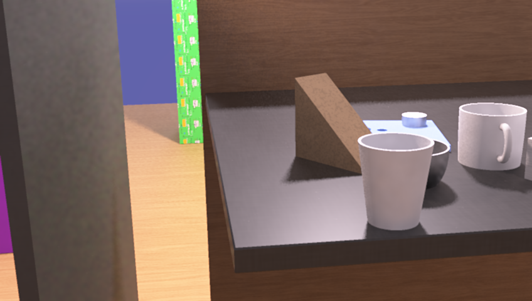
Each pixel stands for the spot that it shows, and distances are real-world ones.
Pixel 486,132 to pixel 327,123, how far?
approx. 0.227m
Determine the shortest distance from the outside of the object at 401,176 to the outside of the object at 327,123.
approx. 0.146m
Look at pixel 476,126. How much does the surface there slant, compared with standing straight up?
approx. 1 deg
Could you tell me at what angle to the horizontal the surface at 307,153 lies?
approx. 90 deg
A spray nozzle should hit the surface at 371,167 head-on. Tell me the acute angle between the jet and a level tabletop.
approx. 8 deg
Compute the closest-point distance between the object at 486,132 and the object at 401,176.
approx. 0.202m
